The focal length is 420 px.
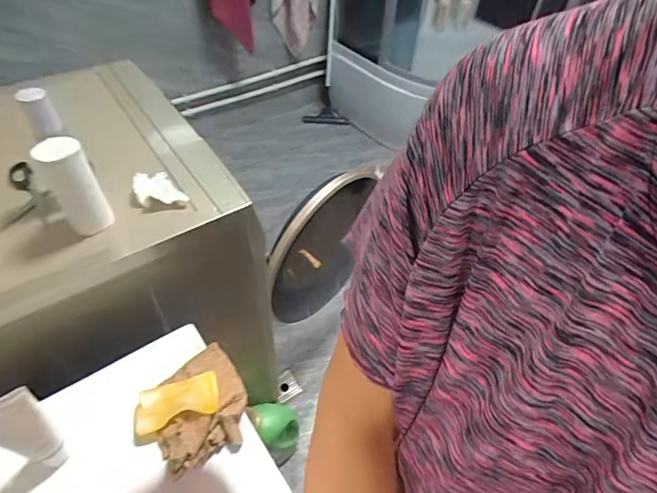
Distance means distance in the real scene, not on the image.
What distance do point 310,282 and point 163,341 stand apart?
2.114 ft

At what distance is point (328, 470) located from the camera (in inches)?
12.33

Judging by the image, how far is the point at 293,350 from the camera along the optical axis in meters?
1.481

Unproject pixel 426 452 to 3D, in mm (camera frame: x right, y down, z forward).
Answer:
(69, 144, 291)

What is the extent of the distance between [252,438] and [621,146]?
20.09 inches

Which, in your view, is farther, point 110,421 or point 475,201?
point 110,421

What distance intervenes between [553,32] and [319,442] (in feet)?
0.982

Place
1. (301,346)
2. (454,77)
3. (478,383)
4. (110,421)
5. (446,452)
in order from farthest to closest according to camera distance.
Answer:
(301,346), (110,421), (446,452), (478,383), (454,77)

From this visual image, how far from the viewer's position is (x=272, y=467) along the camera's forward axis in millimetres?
510

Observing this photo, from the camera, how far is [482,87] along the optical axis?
20.0 centimetres

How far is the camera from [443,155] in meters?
0.213

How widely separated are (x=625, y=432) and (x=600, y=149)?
12.8 centimetres

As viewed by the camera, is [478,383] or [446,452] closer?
[478,383]

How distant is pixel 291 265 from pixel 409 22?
1421 millimetres

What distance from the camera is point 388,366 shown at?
28.0 centimetres

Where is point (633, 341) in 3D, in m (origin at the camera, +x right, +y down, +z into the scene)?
(0.129, 0.040, 0.175)

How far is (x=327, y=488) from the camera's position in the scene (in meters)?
0.311

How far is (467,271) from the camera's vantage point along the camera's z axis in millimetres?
234

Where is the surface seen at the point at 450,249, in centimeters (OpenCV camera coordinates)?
(6.5, 0.2, 22.0)

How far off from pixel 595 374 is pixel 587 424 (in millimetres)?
31

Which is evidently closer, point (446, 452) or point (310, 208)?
point (446, 452)

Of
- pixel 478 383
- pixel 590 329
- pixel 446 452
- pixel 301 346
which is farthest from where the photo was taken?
pixel 301 346

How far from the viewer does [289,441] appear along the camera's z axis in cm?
120.0
